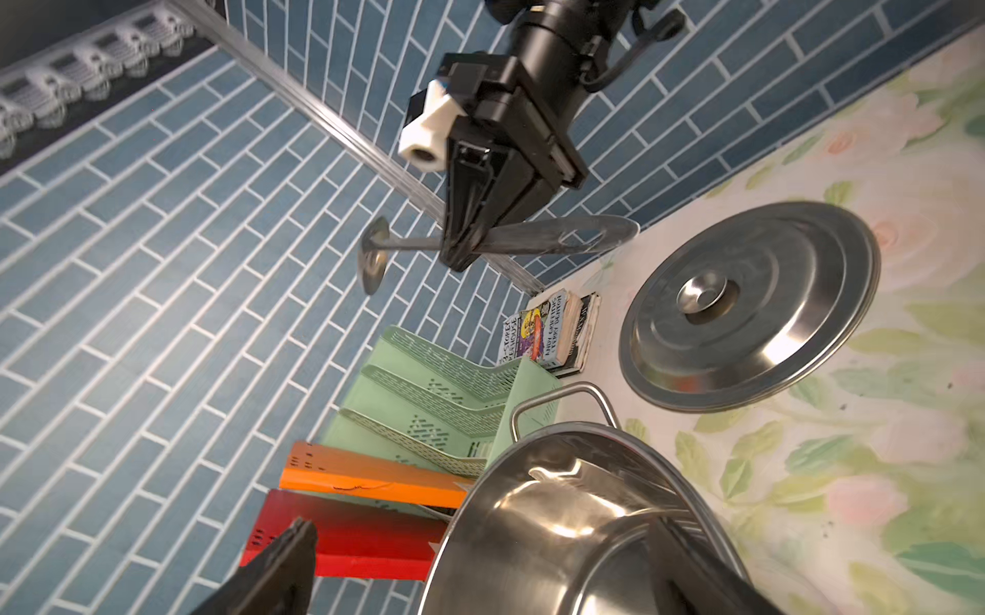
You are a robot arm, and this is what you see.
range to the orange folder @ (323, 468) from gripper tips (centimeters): 38.0
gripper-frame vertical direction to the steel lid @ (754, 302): down
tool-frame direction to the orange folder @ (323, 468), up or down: down
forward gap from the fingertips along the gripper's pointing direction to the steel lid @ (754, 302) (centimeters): 26.6
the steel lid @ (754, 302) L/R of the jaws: right
